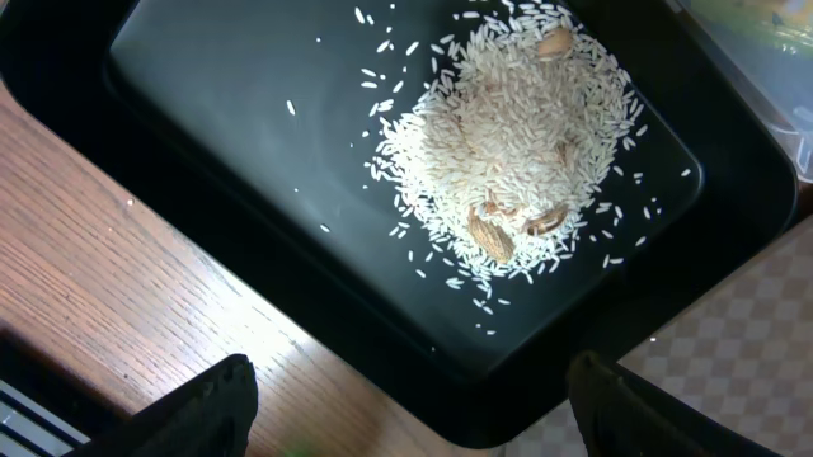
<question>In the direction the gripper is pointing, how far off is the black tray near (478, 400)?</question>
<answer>9.1 centimeters.</answer>
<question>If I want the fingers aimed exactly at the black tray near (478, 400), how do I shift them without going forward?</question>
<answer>3.8 centimeters right, then 11.2 centimeters down.</answer>
